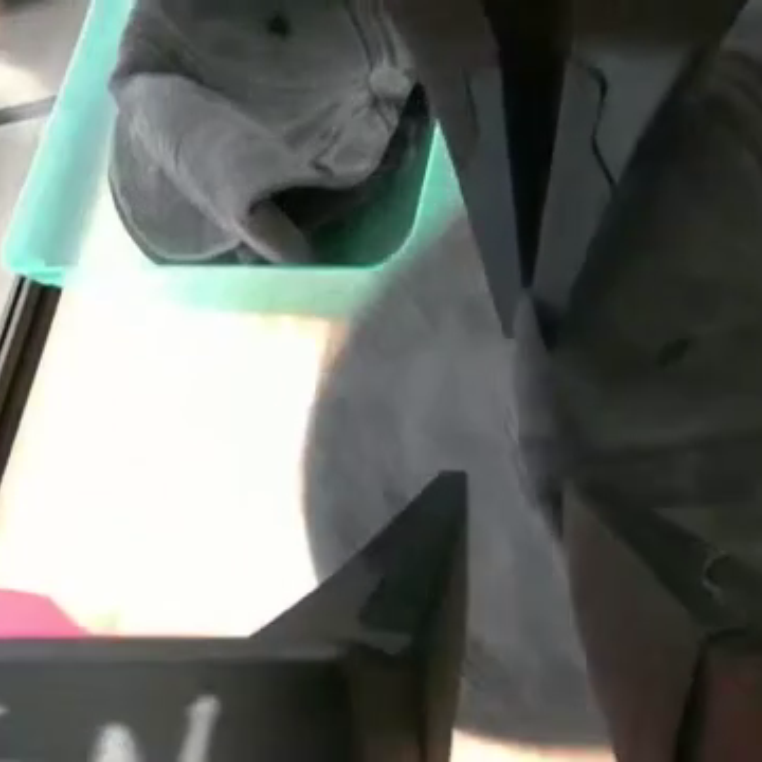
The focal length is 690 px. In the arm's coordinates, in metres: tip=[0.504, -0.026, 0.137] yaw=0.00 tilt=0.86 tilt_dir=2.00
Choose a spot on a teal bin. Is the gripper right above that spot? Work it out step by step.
Teal bin: at (53, 252)
Going straight down, the gripper lands at: (675, 600)
Error right in the picture ≈ -0.297 m
Error up in the picture ≈ 0.193 m
Picture right, in the arm's axes = (cos(yaw), sin(yaw)) = (cos(0.00), sin(0.00)) = (1.000, 0.000)
Picture up, in the arm's axes = (-sin(yaw), cos(yaw)) = (0.000, 1.000)
Move = error right * picture right + error up * picture up = -0.297 * (1.000, 0.000) + 0.193 * (0.000, 1.000) = (-0.297, 0.193) m
Goal = tip + move = (0.504, -0.026) + (-0.297, 0.193) = (0.207, 0.167) m
Length of the move = sqrt((-0.297)^2 + 0.193^2) = 0.354 m
Lined up (within 0.02 m)? 0.354 >= 0.02, so no
